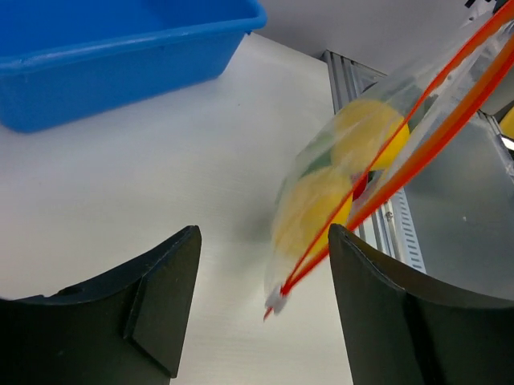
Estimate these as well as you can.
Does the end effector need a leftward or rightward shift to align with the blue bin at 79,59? Left
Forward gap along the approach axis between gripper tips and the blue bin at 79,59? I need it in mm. 202 millimeters
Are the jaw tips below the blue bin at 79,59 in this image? Yes
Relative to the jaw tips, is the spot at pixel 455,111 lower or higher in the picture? Higher
